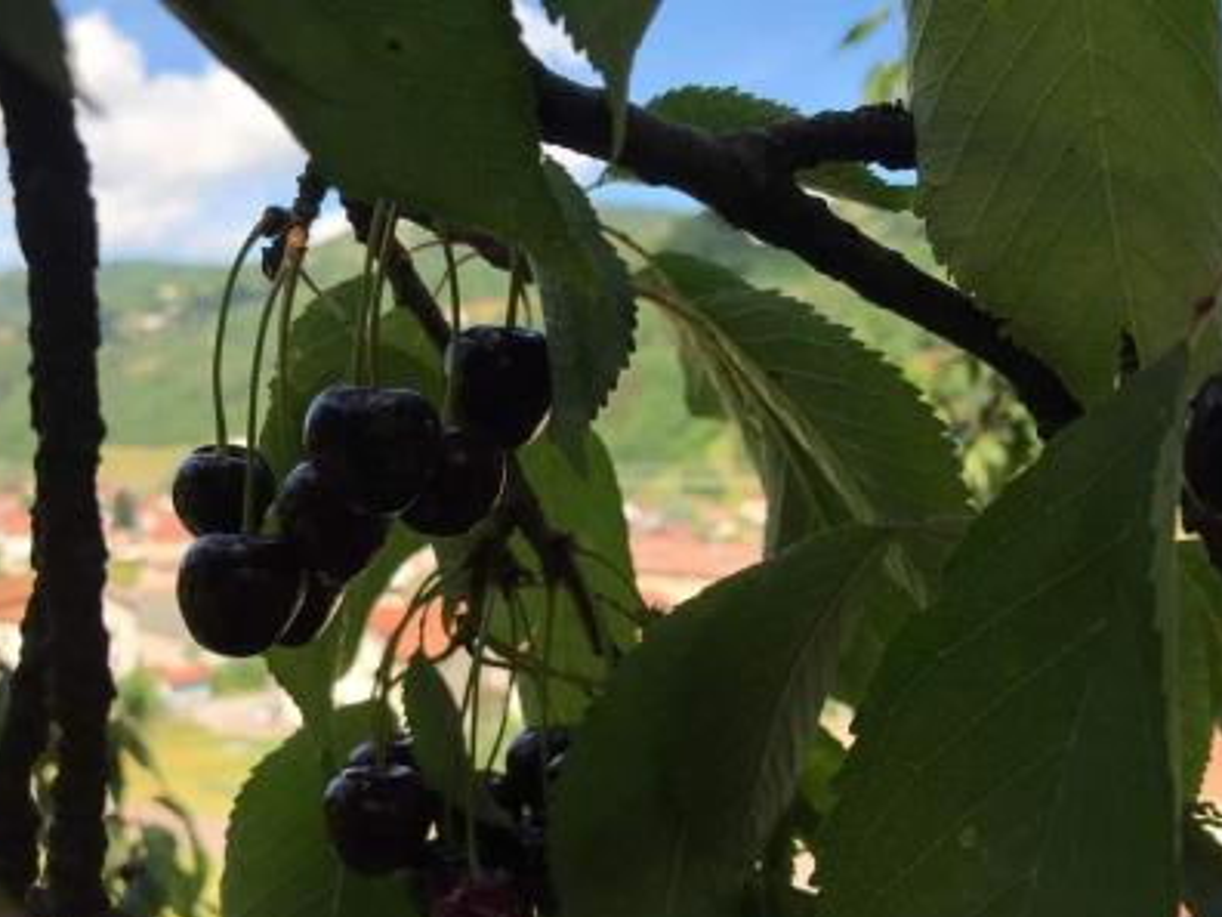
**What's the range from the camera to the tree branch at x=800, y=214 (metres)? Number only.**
0.455

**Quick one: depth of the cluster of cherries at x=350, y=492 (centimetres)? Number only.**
45.4

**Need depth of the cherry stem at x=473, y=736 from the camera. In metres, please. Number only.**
0.498

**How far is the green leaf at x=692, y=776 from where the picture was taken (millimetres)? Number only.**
437

